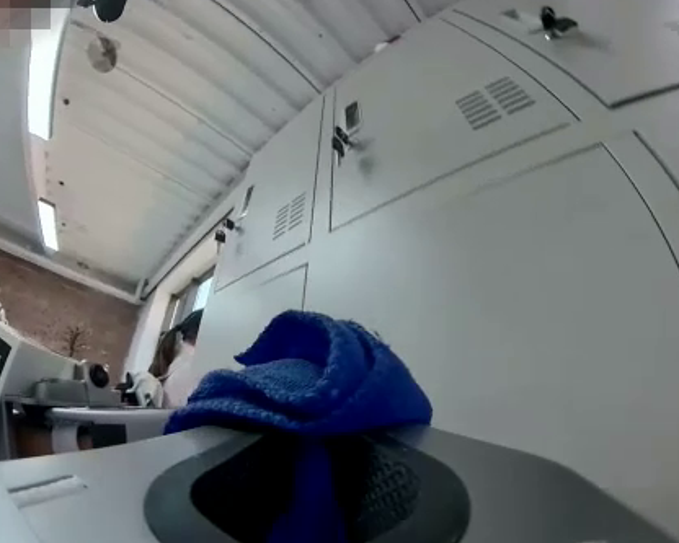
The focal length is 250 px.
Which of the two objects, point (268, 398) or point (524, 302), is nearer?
point (268, 398)

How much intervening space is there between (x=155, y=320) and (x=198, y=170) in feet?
8.425

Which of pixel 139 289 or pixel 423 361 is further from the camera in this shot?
pixel 139 289

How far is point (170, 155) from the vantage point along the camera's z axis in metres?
1.663

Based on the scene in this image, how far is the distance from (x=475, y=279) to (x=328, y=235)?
6.50 inches

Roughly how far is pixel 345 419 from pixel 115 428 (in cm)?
10.6

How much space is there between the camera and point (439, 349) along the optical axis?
15.3cm

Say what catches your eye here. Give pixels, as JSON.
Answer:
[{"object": "cloth", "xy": [309, 377]}]

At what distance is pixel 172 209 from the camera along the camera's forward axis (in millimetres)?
2203

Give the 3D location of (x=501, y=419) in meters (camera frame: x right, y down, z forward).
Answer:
(0.091, 0.080, 0.111)

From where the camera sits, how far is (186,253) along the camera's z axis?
8.412 ft

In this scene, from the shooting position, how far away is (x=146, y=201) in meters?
2.058

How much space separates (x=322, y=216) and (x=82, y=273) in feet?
15.900

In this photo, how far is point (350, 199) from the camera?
0.281m

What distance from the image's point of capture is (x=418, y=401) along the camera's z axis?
0.315 ft

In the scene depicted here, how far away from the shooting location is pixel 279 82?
1.299 metres

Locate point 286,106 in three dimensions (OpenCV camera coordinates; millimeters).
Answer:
(-330, -1104, 1448)
